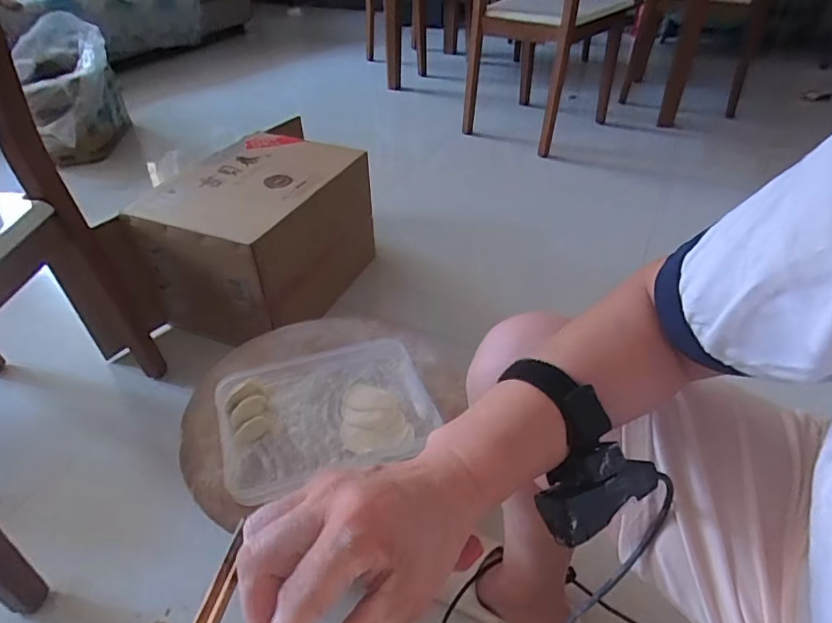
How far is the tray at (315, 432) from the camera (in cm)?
72.7
